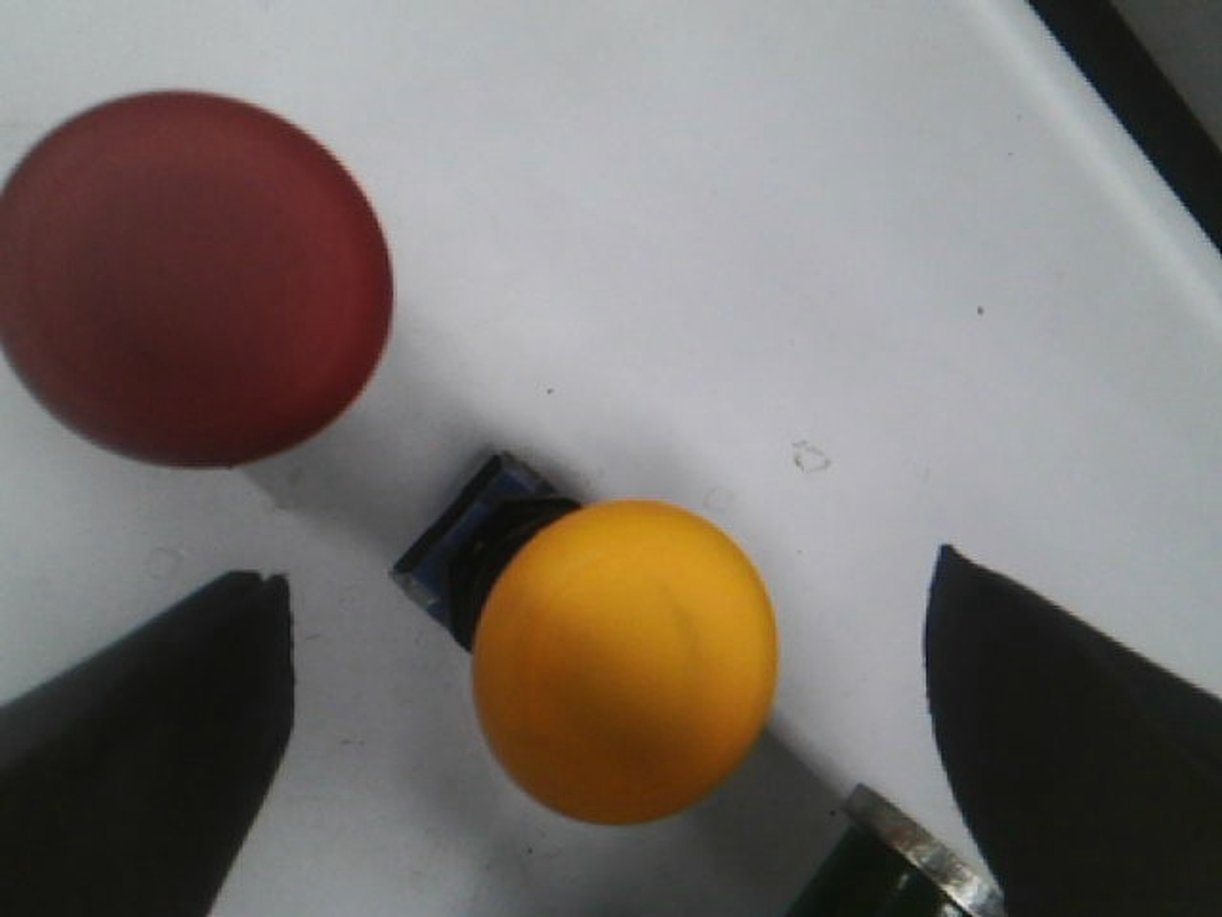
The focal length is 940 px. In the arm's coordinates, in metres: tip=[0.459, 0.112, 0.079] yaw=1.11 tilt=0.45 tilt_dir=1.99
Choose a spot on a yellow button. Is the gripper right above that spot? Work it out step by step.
Yellow button: pixel (625, 639)
Where the gripper would land: (609, 687)
Gap right in the image ≈ -0.001 m
Gap up in the image ≈ 0.007 m
Image right, in the arm's axes = (cos(yaw), sin(yaw)) = (cos(1.11), sin(1.11)) = (0.445, 0.896)
Image up, in the arm's axes = (-sin(yaw), cos(yaw)) = (-0.896, 0.445)
Move = gap right × image right + gap up × image up = -0.001 × (0.445, 0.896) + 0.007 × (-0.896, 0.445) = (-0.007, 0.002) m
New position = tip + move = (0.459, 0.112) + (-0.007, 0.002) = (0.452, 0.114) m
Distance to move = √((-0.007)² + 0.002²) = 0.007 m
Lined up (within 0.02 m)? 0.007 < 0.02, so yes
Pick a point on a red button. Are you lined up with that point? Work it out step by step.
Red button: pixel (197, 262)
Where the gripper would land: (609, 687)
Gap right in the image ≈ -0.047 m
Gap up in the image ≈ 0.048 m
Image right, in the arm's axes = (cos(yaw), sin(yaw)) = (cos(1.11), sin(1.11)) = (0.445, 0.896)
Image up, in the arm's axes = (-sin(yaw), cos(yaw)) = (-0.896, 0.445)
Move = gap right × image right + gap up × image up = -0.047 × (0.445, 0.896) + 0.048 × (-0.896, 0.445) = (-0.064, -0.021) m
New position = tip + move = (0.459, 0.112) + (-0.064, -0.021) = (0.395, 0.091) m
Distance to move = √((-0.064)² + (-0.021)²) = 0.067 m
Lined up (within 0.02 m)? 0.067 ≥ 0.02, so no
